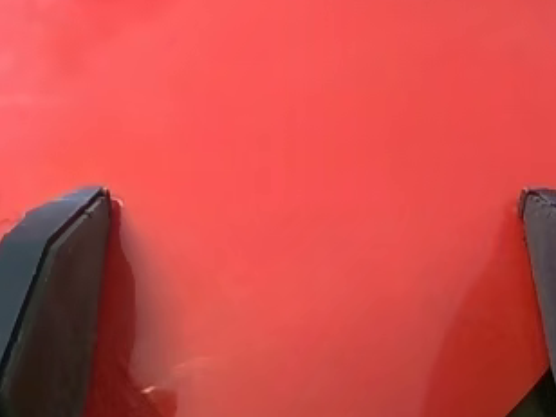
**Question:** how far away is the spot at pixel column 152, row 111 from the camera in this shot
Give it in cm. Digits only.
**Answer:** 13

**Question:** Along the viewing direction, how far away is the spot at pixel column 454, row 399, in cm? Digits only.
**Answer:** 12

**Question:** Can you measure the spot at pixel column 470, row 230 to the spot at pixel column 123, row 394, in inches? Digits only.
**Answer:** 3

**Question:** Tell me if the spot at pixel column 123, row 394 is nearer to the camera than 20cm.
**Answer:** yes

